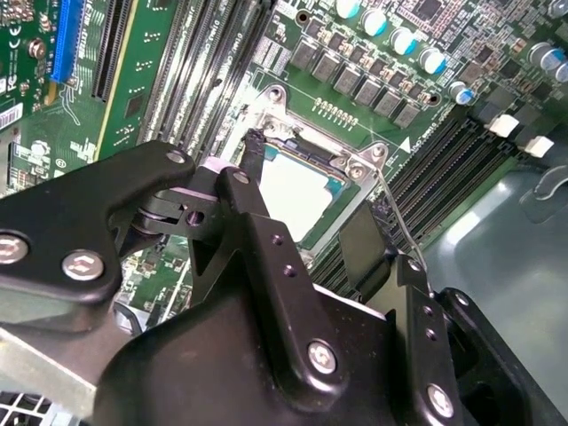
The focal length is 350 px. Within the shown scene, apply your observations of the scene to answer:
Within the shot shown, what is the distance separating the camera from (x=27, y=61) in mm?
126

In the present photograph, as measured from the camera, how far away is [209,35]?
0.14 m

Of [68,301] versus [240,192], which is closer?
[68,301]

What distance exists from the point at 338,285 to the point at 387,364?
0.482 ft

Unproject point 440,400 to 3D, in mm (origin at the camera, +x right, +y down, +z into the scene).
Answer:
(31, 37, 69)

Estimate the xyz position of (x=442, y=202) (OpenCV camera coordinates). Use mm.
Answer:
(84, -4, 183)

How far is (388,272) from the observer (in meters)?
0.12

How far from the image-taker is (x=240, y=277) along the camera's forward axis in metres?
0.08

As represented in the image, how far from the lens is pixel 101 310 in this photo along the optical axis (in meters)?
0.06

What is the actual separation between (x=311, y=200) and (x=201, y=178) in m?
0.07

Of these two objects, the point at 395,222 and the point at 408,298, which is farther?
the point at 395,222

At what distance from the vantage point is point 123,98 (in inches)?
5.29

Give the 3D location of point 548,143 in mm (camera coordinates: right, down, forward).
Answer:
(109, -28, 143)

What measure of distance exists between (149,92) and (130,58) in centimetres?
2.9

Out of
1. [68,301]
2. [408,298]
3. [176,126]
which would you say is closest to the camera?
[68,301]

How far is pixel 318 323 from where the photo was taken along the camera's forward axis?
0.07m

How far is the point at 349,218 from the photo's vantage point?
194 mm

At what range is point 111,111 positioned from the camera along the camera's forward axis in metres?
0.13

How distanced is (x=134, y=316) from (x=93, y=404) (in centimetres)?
20.3

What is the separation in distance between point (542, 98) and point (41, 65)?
0.21m

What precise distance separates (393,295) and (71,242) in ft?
0.27

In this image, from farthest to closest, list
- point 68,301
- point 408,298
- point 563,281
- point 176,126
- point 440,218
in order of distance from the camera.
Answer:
point 440,218 → point 176,126 → point 563,281 → point 408,298 → point 68,301

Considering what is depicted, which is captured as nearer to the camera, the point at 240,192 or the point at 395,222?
the point at 240,192
